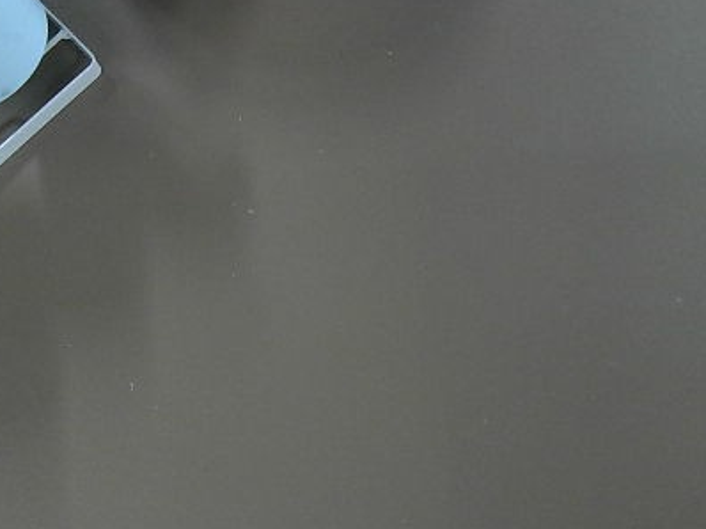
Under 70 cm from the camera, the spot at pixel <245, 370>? yep
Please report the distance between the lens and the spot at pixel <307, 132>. 44.9 cm
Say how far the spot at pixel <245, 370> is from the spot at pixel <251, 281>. 4.6 cm
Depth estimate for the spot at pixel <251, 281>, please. 43.3 cm
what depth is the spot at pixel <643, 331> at 43.9 cm
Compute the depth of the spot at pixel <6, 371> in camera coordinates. 41.7 cm
